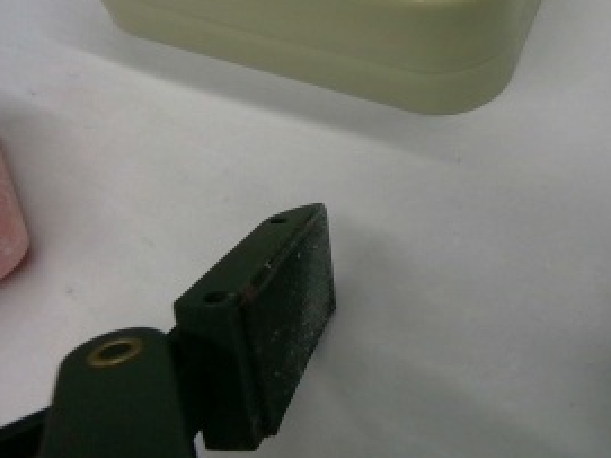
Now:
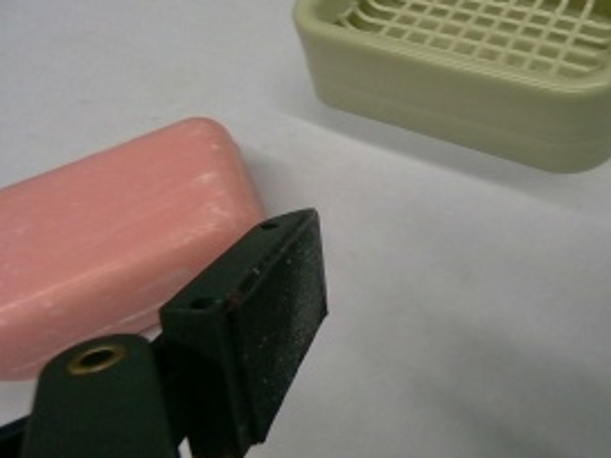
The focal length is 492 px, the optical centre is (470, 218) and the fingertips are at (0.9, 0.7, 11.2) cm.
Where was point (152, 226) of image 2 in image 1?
out of view
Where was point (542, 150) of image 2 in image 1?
[409, 84]
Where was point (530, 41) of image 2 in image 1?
out of view
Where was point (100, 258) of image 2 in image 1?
out of view
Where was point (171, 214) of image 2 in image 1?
out of view
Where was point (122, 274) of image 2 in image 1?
out of view
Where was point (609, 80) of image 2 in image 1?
out of view
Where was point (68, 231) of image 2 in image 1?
out of view
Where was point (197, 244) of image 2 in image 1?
out of view
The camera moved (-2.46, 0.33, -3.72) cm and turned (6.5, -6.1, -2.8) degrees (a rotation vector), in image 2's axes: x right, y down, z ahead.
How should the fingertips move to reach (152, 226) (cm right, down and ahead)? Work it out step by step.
Same point in image 1: out of view, so can't triangulate
Estimated depth ≈ 12.8 cm
Right of the camera = (x − centre x) × depth / focal length = (152 − 470) × 12.8 / 492 = -8.3 cm
Down from the camera = (y − centre y) × depth / focal length = (226 − 218) × 12.8 / 492 = 0.2 cm
From the fingertips = (right, down, depth) − fingertips = (-8.3, 0.2, 12.8) − (0.9, 0.7, 11.2) = (-9.2, -0.5, 1.6) cm
Between the fingers? no
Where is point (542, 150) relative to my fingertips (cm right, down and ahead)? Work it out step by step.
Same point in image 1: (409, 84)
Lens distortion: small
Without the rotation = (409, 84) rotated by (-6.5, 6.1, 2.8) degrees = (468, 142)
Disparity in x = 468 − 542 = -74 px
Pixels from centre = 468 − 470 = -2 px
Depth = (focal length × move right − pixels from centre × move ahead) / disparity = (492 × (-2.46) − (-2) × (-3.72)) / (-74) = (-1210.32 − 7.44) / (-74) = -1217.76 / (-74) = 16.5 cm
Right of the camera = (x − centre x) × depth / focal length = (542 − 470) × 16.5 / 492 = 2.4 cm
Down from the camera = (y − centre y) × depth / focal length = (150 − 218) × 16.5 / 492 = -2.3 cm
From the fingertips = (right, down, depth) − fingertips = (2.4, -2.3, 16.5) − (0.9, 0.7, 11.2) = (1.5, -3.0, 5.3) cm
Between the fingers? no
